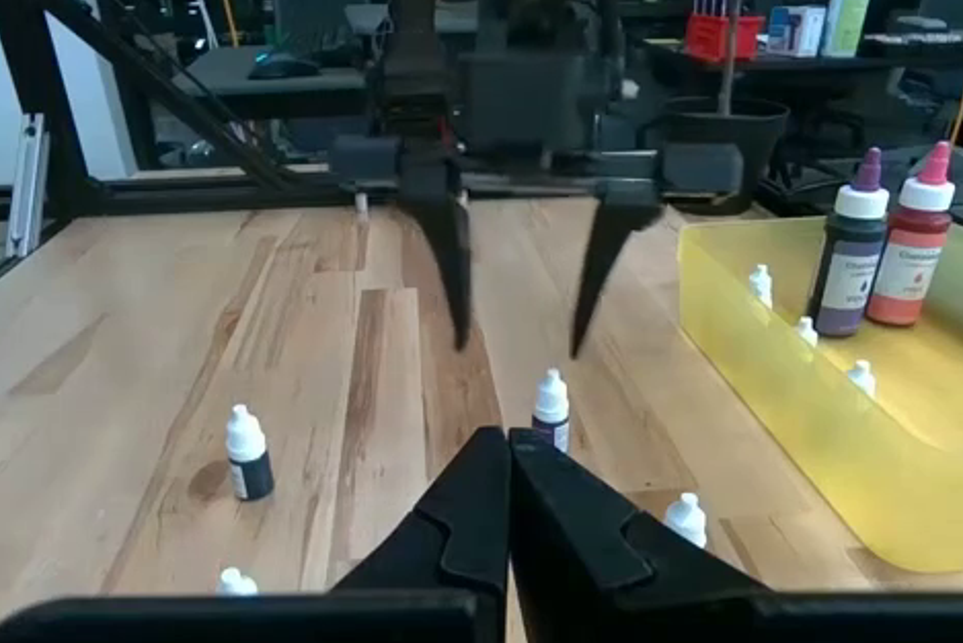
If the small white-capped bottle at (553, 391) slid a bit rightward in the camera's view, would the room between it and the gripper become larger or smaller? Answer in JSON. -> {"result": "larger"}
Measuring horizontal pixel position from the image's left edge, is the small white-capped bottle at (553, 391) nearer to that edge than the purple bottle at (855, 224)? Answer in JSON. -> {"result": "yes"}
